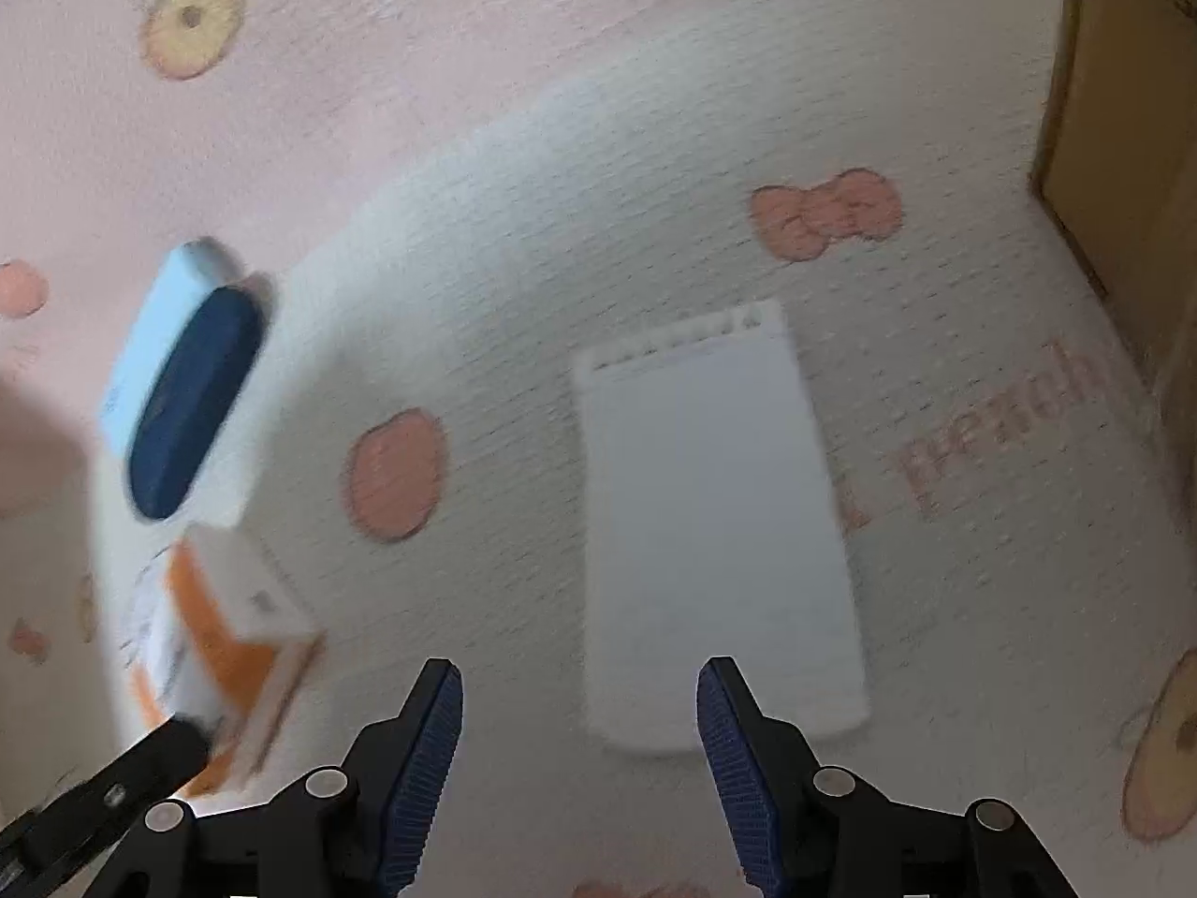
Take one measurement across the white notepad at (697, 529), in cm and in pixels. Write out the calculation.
Real size ≈ 8.4 cm
Edges: (584, 542), (839, 514)
Size in the image = sqrt((839 - 584)^2 + (542 - 514)^2) = 257 px
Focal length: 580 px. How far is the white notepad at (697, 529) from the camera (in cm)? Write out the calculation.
Distance = focal length * real size / size in the image = 580 * 8.4 / 257 = 19.0 cm
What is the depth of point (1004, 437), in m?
0.141
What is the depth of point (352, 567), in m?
0.238
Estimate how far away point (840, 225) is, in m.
0.168
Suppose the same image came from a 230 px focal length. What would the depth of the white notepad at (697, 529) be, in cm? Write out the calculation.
Distance = focal length * real size / size in the image = 230 * 8.4 / 257 = 7.5 cm
